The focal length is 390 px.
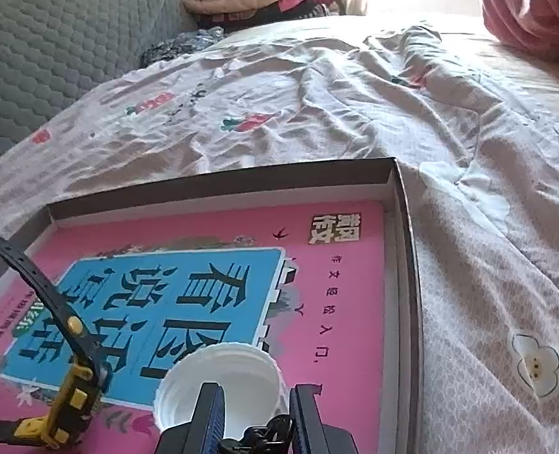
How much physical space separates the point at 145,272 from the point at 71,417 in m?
0.12

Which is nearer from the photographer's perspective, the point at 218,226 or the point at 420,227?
the point at 420,227

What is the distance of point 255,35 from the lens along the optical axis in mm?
1326

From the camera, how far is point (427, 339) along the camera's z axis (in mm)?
146

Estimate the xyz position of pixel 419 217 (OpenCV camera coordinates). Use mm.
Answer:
(85, -8, 227)

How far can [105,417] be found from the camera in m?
0.15

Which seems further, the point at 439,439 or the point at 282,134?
the point at 282,134

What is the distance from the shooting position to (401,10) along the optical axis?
7.734ft

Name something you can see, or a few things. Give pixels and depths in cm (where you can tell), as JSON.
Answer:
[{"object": "white lid", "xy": [217, 377]}, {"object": "shallow grey tray", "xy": [405, 265]}, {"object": "pink book", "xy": [330, 291], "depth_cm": 19.1}, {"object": "bed", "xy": [551, 253], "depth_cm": 19.4}]

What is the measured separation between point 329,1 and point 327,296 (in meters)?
2.35

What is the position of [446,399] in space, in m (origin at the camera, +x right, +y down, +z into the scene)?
(0.060, 0.059, 0.120)

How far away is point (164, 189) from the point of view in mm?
289

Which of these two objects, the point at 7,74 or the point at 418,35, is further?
the point at 7,74

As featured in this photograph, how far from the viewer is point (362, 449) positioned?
0.380 feet

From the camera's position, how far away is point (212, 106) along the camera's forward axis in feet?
1.71

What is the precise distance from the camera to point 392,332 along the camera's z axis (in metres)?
0.16

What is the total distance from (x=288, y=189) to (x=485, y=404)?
187 millimetres

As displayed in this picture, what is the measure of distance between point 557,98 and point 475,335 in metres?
0.49
